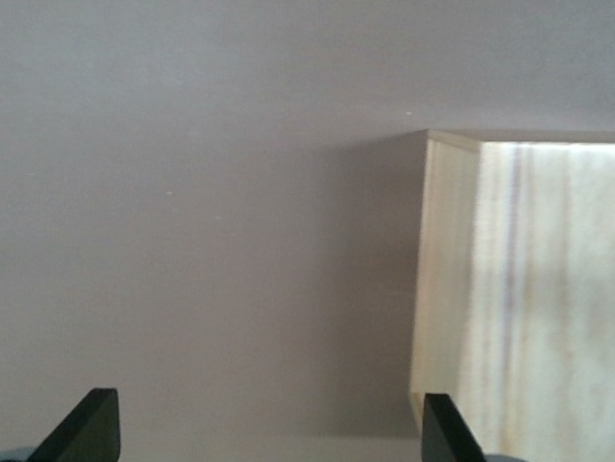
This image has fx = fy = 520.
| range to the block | 0.423 m |
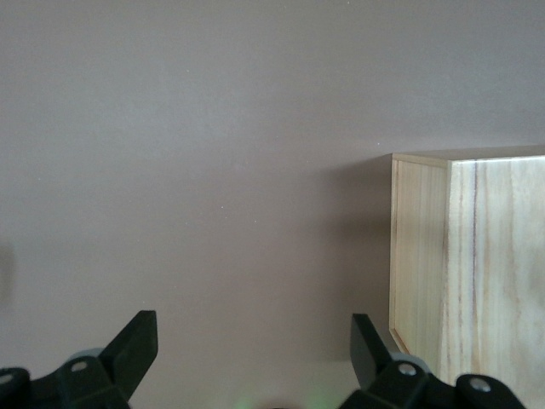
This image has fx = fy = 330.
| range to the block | 0.398 m |
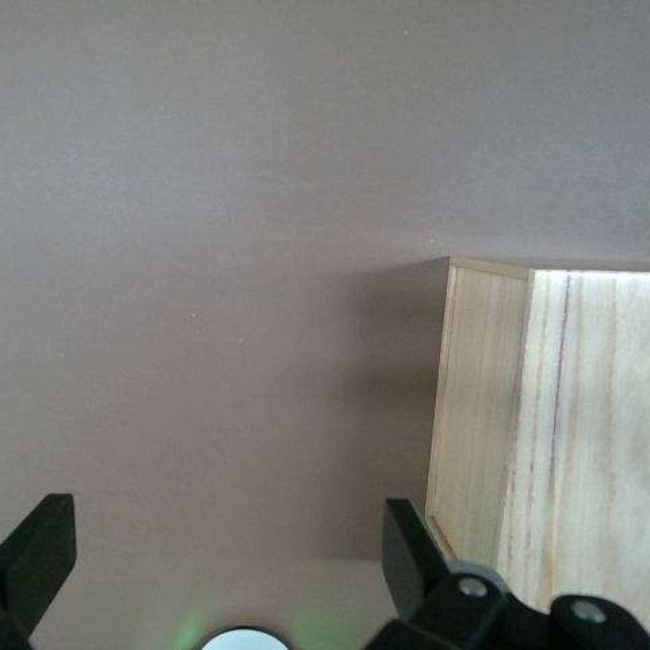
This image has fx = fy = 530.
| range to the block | 0.457 m |
